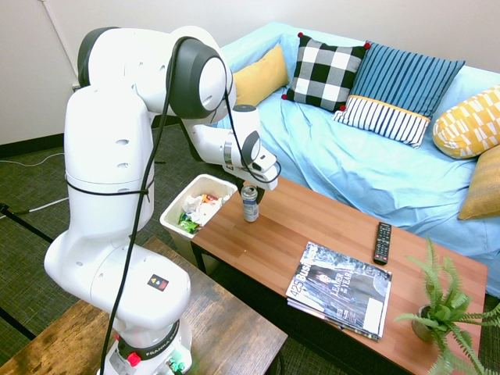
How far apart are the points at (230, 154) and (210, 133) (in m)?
0.08
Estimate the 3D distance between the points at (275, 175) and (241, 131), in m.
0.20
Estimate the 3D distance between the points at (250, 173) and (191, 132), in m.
0.28
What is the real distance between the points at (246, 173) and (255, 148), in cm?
17.9
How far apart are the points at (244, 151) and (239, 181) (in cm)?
27.1
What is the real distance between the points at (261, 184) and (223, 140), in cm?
22.6
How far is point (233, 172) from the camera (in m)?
1.02
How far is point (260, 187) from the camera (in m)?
0.98
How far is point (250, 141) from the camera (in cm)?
78.9
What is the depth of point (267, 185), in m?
0.94
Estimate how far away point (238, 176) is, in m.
1.03
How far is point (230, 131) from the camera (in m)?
0.80
